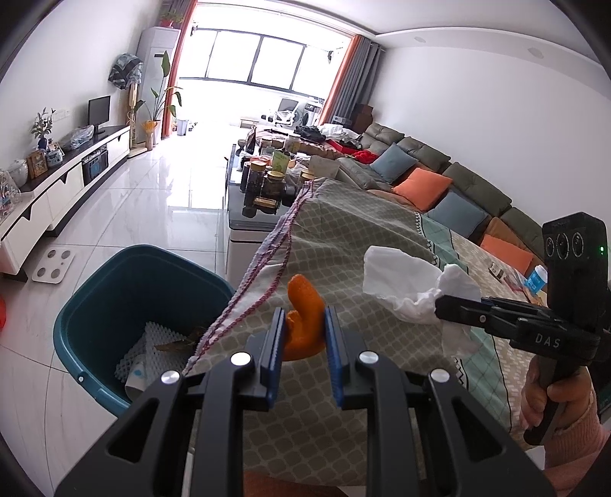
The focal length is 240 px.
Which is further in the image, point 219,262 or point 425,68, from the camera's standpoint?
point 425,68

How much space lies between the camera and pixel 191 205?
1.600 metres

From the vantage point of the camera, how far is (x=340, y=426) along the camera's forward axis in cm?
12.6

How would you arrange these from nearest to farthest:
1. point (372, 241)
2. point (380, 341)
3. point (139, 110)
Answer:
point (380, 341), point (372, 241), point (139, 110)

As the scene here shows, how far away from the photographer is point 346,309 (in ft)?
0.654

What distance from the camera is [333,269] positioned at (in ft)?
0.815

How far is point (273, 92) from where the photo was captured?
3864 millimetres

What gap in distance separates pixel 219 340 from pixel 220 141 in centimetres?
362.2

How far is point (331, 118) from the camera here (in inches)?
127.91

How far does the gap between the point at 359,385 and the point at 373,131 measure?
3.203 meters

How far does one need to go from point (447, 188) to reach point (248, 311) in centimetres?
200.4

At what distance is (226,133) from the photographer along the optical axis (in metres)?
3.570

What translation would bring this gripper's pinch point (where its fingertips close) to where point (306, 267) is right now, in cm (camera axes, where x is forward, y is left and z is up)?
(10.2, 0.0, 2.2)

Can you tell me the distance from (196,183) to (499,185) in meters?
2.662

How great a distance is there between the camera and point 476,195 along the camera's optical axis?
1.482 metres

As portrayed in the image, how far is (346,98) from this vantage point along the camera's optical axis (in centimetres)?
308.4

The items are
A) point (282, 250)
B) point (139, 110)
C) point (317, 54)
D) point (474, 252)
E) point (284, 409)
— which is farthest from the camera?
point (317, 54)

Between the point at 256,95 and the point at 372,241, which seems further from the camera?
the point at 256,95

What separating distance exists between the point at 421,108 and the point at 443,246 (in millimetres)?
2763

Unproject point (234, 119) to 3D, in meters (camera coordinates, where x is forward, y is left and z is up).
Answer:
(3.921, 1.424, 2.651)

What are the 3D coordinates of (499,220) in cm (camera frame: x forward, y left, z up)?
(126.5, -139.0, 24.5)

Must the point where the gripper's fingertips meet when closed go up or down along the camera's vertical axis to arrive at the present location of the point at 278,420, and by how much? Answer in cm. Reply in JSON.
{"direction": "down", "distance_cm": 6.9}

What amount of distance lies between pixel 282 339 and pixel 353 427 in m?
0.095

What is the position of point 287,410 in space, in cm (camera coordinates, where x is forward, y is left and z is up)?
(12.5, 1.2, -9.9)

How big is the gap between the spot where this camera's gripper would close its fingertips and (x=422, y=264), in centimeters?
10.8

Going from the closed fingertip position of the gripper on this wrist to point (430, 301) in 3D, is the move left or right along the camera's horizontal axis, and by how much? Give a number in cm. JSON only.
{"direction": "right", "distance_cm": 9.0}

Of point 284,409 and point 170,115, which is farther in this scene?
point 170,115
